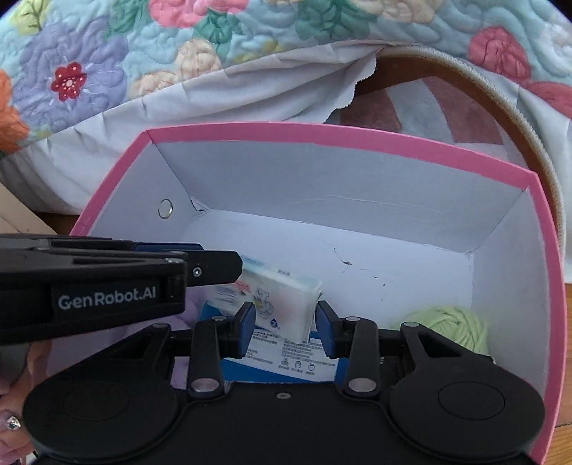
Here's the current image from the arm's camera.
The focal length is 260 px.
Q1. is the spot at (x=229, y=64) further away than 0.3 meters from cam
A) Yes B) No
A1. B) No

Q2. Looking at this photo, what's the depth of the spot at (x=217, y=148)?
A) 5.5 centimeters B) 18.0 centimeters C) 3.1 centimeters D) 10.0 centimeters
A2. B) 18.0 centimeters

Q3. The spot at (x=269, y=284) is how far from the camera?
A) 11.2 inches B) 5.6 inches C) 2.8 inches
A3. B) 5.6 inches

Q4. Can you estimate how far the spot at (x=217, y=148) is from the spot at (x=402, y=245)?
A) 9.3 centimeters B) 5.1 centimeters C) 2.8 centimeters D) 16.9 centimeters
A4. D) 16.9 centimeters

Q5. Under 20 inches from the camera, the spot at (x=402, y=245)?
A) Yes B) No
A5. A) Yes

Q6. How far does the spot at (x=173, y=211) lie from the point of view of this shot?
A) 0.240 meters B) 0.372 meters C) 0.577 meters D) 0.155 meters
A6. A) 0.240 meters

